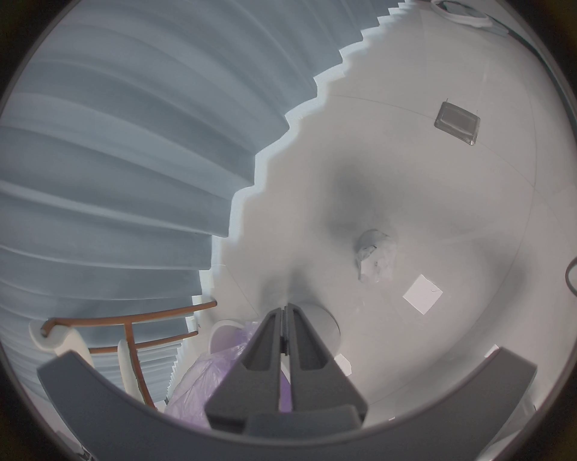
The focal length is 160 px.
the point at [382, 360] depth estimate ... 26 cm
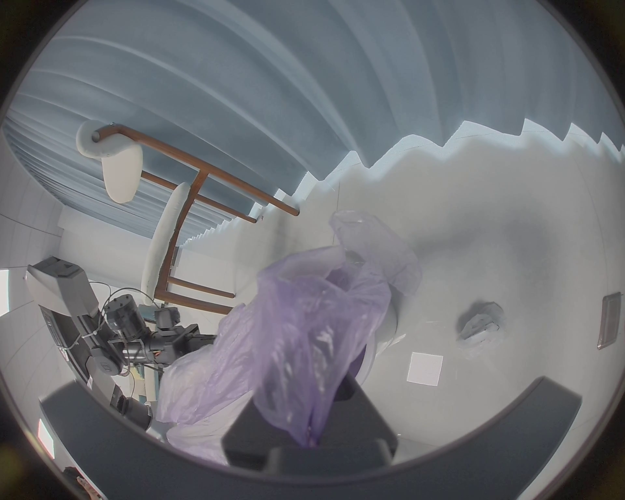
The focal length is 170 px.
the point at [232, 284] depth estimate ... 89 cm
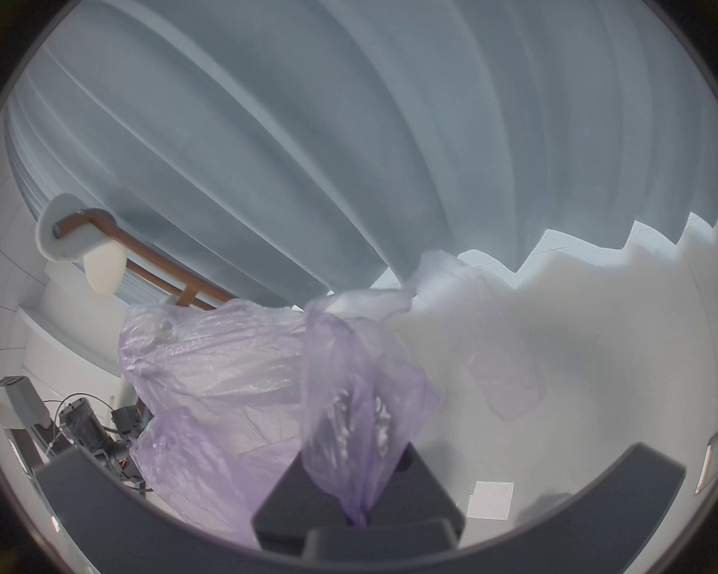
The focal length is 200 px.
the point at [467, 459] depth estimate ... 25 cm
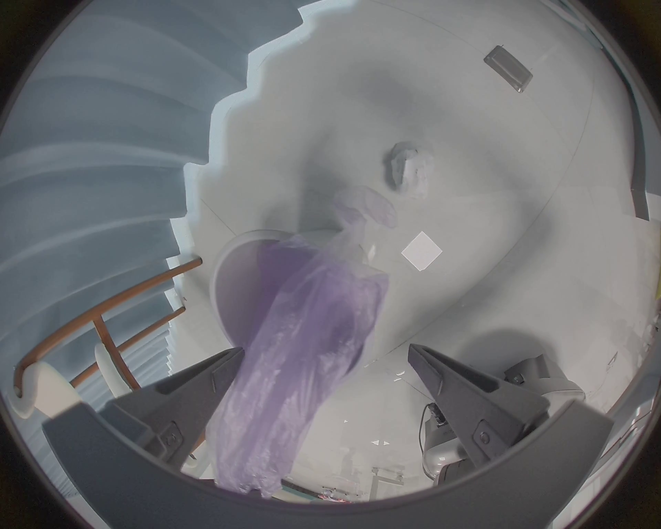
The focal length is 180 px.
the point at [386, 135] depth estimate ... 30 cm
